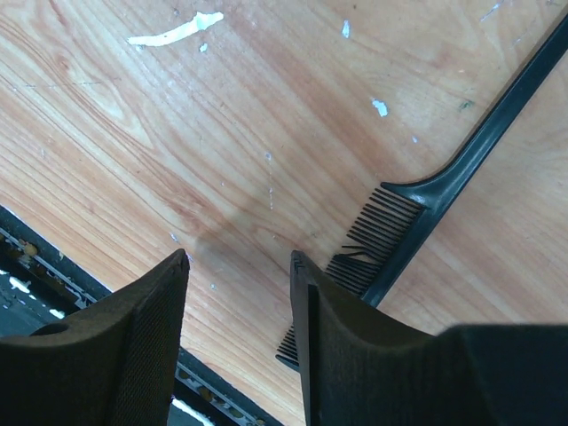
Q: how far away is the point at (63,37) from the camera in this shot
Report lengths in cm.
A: Somewhere near 12.7 cm.
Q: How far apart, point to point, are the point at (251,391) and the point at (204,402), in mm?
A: Just about 39 mm.
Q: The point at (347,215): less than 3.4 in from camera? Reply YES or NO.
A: NO.
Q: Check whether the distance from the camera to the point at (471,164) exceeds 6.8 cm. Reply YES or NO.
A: YES.
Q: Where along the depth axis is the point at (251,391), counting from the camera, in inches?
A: Close to 7.4 in.
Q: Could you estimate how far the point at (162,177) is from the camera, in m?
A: Its depth is about 0.145 m.
